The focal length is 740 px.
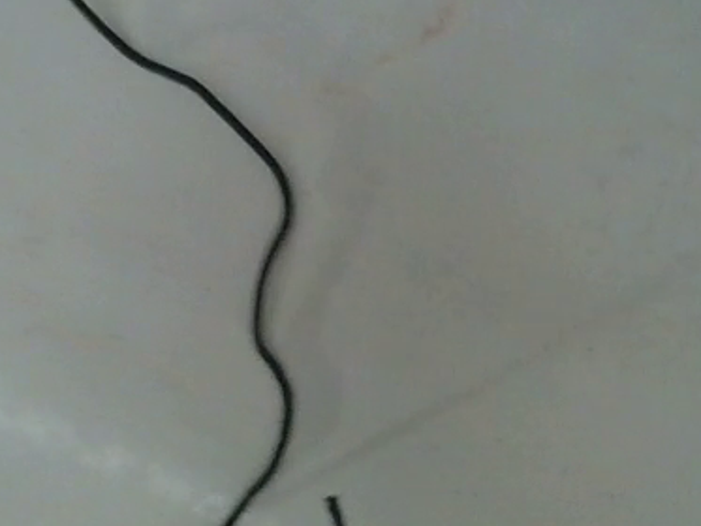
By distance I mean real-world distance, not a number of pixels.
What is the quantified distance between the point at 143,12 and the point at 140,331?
0.057 meters

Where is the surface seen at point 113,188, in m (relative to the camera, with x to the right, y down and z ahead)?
(-0.043, -0.014, 0.132)

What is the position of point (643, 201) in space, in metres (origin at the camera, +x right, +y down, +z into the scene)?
(0.046, -0.010, 0.126)

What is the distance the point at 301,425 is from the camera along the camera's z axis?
0.448ft

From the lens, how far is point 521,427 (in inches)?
5.24

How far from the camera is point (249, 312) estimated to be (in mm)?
134

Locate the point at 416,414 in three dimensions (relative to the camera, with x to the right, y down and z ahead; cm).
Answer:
(1.2, 2.7, 13.4)

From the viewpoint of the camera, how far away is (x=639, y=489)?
5.24 inches

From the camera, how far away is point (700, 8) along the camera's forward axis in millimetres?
121

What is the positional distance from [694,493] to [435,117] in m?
0.078

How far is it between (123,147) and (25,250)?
0.093 ft

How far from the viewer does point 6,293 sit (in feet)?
0.451

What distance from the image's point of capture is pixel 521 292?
0.130 metres

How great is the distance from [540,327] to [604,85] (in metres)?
0.040

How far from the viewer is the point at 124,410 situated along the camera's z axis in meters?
0.139

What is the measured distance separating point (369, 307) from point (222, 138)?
0.129ft

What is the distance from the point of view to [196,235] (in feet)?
0.435

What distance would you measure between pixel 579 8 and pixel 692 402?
67mm
